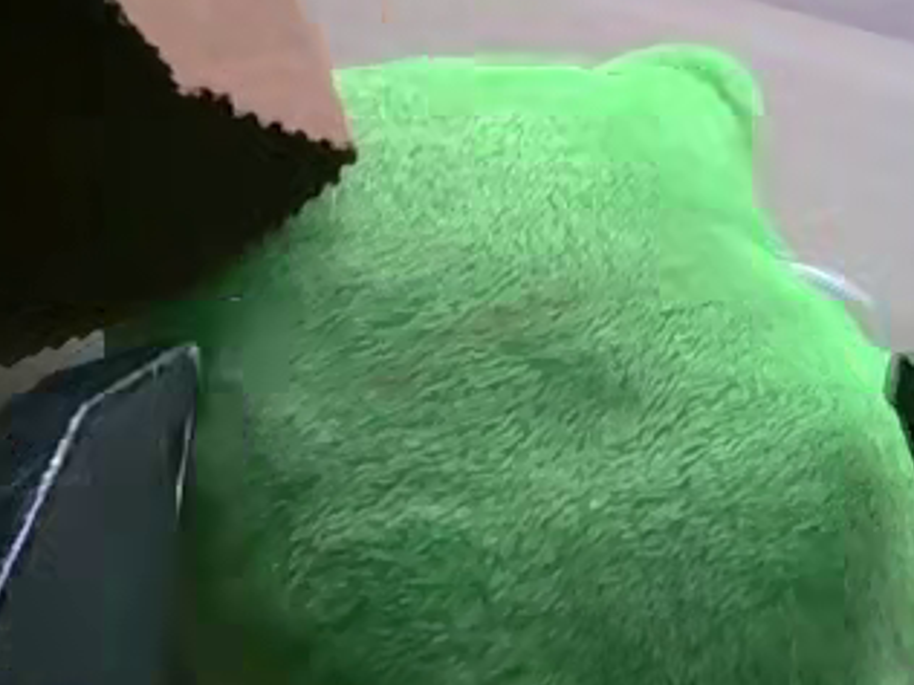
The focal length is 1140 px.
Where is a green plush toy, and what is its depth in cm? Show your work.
Position in the image: (568, 579)
Edges: (186, 569), (887, 403)
Size in pixels = √((887 - 186)² + (569 - 403)²) = 720 px
Physical size ≈ 6.3 cm
Depth = focal length · physical size / size in pixels = 1140 · 6.3 / 720 = 10.0 cm
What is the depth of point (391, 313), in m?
0.107
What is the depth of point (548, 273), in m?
0.108
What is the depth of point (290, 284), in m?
0.109
